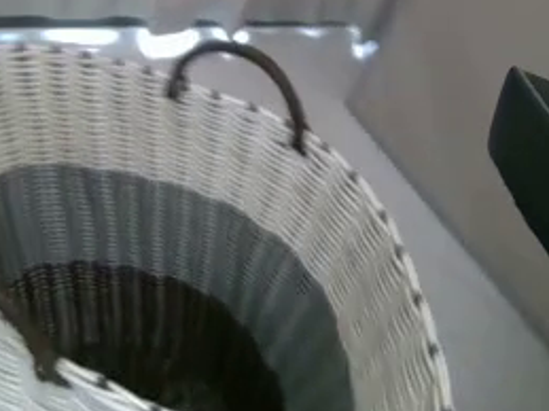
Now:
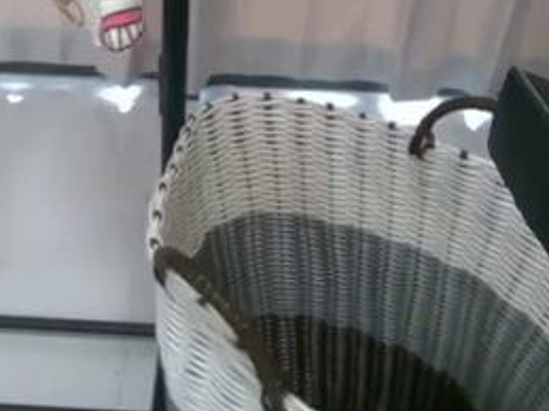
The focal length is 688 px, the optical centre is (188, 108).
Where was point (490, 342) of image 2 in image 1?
[248, 262]
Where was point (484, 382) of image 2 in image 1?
[245, 298]
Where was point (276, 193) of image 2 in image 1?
[39, 145]
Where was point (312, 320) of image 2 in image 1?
[86, 264]
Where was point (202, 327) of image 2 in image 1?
out of view
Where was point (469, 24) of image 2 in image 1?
out of view
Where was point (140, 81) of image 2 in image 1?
out of view
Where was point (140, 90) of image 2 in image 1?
out of view
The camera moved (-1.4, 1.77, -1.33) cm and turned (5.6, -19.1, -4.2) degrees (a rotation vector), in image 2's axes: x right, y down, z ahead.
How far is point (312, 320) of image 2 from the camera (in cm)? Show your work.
Match in image 1: (86, 264)
Lens distortion: small
Without the rotation = (86, 264) rotated by (-5.6, 19.1, 4.2) degrees = (304, 338)
Parallax in y = 338 - 320 = 18 px
Pixels from centre = 338 - 108 = 230 px
Depth = (focal length * move down - pixels from centre * move ahead) / parallax = (688 * 1.77 - 230 * (-1.33)) / 18 = (1217.76 - (-305.9)) / 18 = 1523.66 / 18 = 84.6 cm
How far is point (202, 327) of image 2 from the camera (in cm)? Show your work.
Match in image 1: out of view, so can't triangulate
Depth by eye ≈ 48.0 cm
